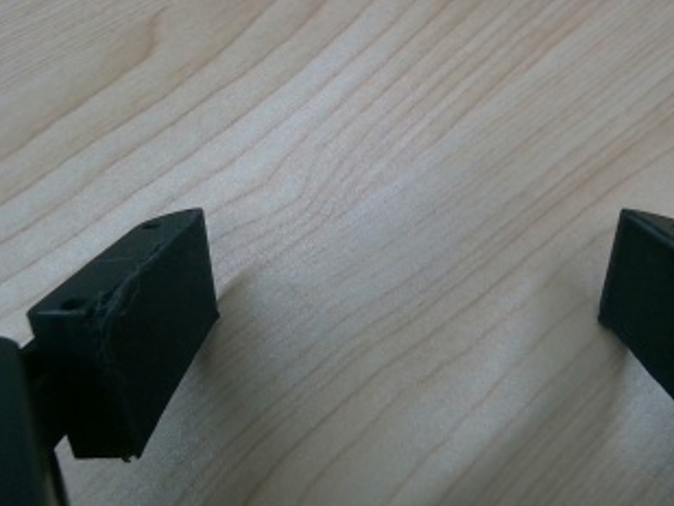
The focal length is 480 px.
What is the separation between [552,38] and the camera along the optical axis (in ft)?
0.45

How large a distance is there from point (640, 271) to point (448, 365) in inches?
1.68

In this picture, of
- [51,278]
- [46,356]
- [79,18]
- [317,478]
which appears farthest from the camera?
[79,18]

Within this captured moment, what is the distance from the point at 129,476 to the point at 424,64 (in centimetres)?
12.6

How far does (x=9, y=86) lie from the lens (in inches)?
5.59

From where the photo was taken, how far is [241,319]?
0.11 m

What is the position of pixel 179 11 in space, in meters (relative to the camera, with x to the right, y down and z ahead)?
(-0.048, -0.074, 0.150)

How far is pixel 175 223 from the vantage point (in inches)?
3.54

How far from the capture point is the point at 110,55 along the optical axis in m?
0.14

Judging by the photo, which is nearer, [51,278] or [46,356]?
[46,356]

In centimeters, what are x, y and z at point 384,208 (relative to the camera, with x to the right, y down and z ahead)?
(1.2, -1.1, 11.9)

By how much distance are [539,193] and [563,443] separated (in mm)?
60

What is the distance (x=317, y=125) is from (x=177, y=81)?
0.04 m

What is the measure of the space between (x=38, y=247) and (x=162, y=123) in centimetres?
4.4

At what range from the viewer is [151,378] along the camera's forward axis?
7.6cm

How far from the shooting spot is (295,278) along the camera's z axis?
0.11m

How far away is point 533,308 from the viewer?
0.11 m

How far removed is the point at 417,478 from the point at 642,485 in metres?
0.04

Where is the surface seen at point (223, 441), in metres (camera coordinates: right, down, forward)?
(-0.023, 0.039, 0.100)

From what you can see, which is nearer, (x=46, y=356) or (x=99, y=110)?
(x=46, y=356)

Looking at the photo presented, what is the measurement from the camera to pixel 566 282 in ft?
0.35

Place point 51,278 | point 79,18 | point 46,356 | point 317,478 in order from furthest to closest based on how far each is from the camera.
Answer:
1. point 79,18
2. point 51,278
3. point 317,478
4. point 46,356
